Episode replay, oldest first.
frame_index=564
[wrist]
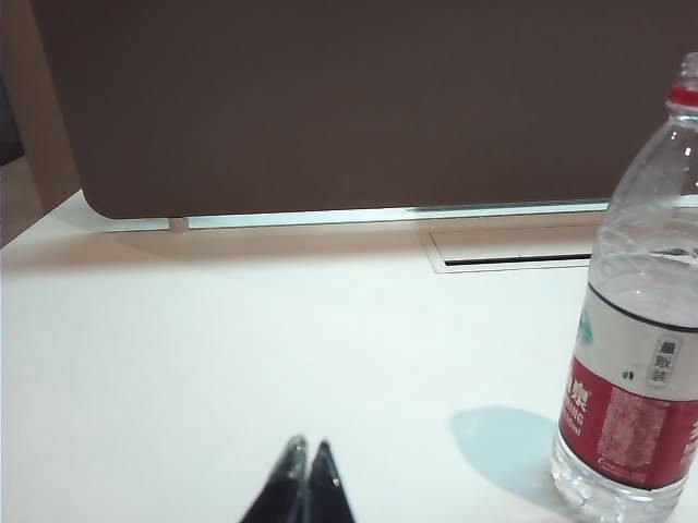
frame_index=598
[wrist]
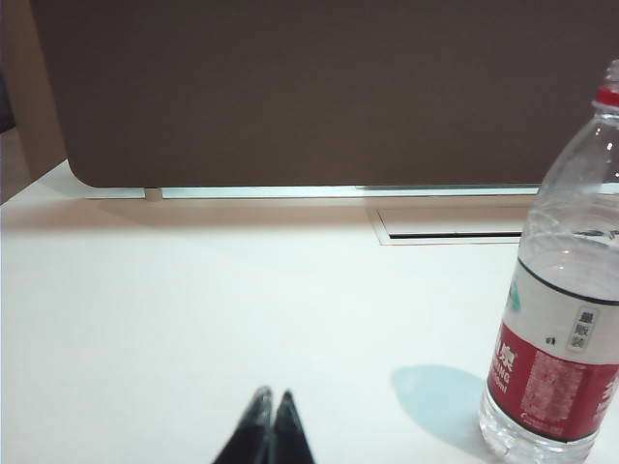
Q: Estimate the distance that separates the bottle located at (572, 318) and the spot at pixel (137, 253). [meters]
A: 0.44 m
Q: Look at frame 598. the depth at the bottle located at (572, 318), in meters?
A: 0.21 m
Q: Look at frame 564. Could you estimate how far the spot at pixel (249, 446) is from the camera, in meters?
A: 0.32 m
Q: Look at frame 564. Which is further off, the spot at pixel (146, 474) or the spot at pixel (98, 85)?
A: The spot at pixel (98, 85)
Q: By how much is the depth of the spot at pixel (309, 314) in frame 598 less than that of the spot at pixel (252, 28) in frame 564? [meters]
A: 0.12 m
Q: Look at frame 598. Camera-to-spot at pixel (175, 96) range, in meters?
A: 0.57 m
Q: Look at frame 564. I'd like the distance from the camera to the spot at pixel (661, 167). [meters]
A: 0.20 m
